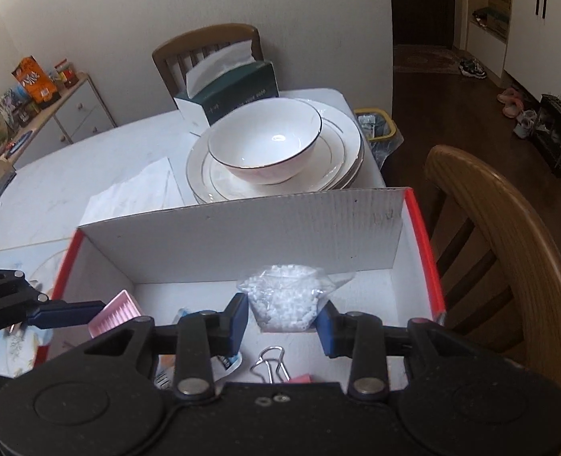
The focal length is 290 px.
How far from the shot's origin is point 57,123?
85.3 cm

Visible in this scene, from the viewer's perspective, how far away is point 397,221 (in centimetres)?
20.9

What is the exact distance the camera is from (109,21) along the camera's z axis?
0.83 m

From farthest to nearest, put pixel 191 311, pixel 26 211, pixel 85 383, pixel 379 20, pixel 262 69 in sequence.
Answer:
pixel 379 20, pixel 26 211, pixel 262 69, pixel 191 311, pixel 85 383

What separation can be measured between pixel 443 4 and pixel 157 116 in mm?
2738

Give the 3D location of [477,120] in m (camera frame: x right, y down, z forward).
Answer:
(1.216, -0.669, 1.473)

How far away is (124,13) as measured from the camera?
814 millimetres

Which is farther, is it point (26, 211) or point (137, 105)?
point (137, 105)

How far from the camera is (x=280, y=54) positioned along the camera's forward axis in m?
1.01

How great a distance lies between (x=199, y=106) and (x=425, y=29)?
2721mm

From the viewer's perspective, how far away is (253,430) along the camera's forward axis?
43mm

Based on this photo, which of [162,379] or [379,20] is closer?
[162,379]

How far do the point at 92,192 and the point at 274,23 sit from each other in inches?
34.80

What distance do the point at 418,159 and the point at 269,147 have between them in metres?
1.26

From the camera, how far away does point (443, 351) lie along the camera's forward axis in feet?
0.24

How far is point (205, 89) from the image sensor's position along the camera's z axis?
1.316 feet

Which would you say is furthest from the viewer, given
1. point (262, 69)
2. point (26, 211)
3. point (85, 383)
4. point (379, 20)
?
point (379, 20)

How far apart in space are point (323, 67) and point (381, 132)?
1.166ft

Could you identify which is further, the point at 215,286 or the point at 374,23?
the point at 374,23

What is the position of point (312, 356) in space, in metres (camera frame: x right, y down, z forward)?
(0.026, 0.106, 0.231)

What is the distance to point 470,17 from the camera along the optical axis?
67.07 inches

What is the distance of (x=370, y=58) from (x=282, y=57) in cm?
34.9

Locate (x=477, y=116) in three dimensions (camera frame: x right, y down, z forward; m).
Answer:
(1.246, -0.709, 1.497)
